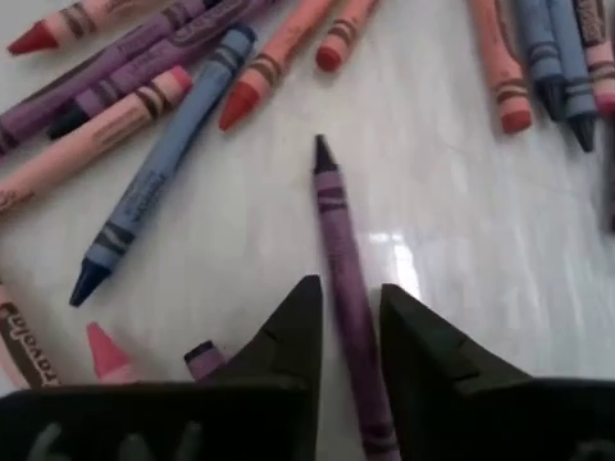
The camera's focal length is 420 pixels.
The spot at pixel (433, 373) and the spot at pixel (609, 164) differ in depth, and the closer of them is the spot at pixel (433, 373).
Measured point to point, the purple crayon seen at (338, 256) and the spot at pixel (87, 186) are 3 inches apart.
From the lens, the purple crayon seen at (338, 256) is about 4 inches away.
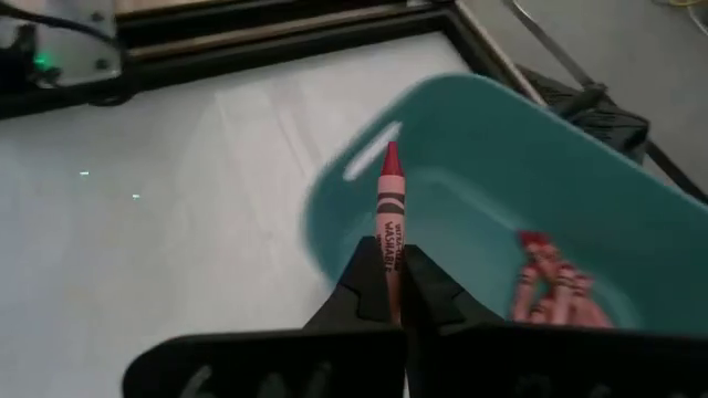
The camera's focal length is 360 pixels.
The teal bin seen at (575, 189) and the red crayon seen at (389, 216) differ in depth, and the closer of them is the red crayon.
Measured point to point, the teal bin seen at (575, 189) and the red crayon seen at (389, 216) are 6 inches apart.
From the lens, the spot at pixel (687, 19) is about 74 inches away.
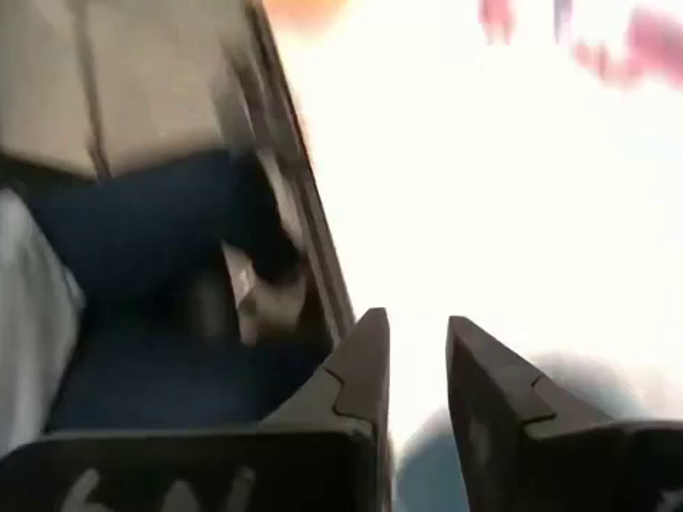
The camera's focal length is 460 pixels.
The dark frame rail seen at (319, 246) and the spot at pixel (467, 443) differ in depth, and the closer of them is the spot at pixel (467, 443).
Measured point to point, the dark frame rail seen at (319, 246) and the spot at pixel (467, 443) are 9 inches apart.
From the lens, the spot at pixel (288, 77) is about 14 inches away.
